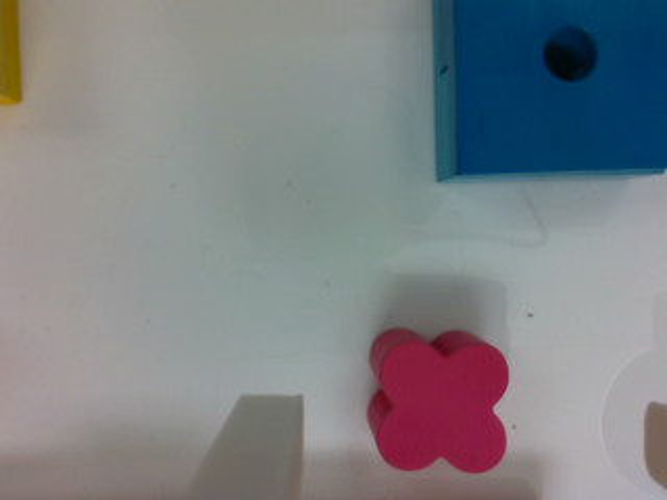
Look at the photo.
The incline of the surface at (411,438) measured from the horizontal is 1°.
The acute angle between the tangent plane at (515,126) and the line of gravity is 89°.
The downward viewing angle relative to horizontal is 87°.
